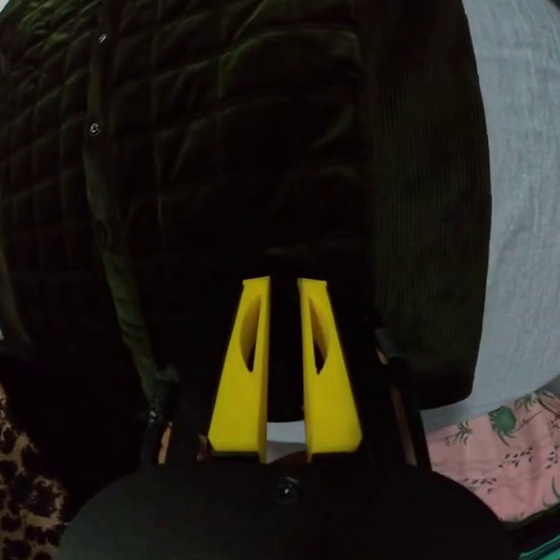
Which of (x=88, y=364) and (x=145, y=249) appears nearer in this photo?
(x=145, y=249)

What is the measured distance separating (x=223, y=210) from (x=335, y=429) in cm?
14.8

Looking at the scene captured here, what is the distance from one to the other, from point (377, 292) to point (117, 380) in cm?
26.5

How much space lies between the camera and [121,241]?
19.0 cm

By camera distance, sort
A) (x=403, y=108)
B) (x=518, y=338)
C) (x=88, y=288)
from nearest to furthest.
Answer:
1. (x=403, y=108)
2. (x=518, y=338)
3. (x=88, y=288)

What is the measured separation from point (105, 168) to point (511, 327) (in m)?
0.354

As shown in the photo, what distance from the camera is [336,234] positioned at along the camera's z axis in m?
0.162

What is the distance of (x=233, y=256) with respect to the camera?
0.177 metres

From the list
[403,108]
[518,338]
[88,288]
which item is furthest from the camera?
[88,288]

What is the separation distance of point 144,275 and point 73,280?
0.317 feet

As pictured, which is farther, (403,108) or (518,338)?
(518,338)

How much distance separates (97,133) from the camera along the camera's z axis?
0.548 ft

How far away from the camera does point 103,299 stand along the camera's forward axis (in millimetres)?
209

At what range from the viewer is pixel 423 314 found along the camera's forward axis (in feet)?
0.535

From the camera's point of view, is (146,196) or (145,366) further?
(145,366)

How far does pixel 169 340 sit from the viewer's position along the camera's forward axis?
20.6 centimetres

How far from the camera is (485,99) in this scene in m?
0.124

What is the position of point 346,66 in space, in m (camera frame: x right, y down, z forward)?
(0.040, -0.134, 0.131)

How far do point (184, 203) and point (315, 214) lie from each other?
0.090m

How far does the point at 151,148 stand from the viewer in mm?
166

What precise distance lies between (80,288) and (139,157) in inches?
5.43

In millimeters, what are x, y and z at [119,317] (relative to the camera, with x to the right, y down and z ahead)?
(-145, 32, 211)

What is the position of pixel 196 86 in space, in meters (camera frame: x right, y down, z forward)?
(-0.058, -0.133, 0.149)
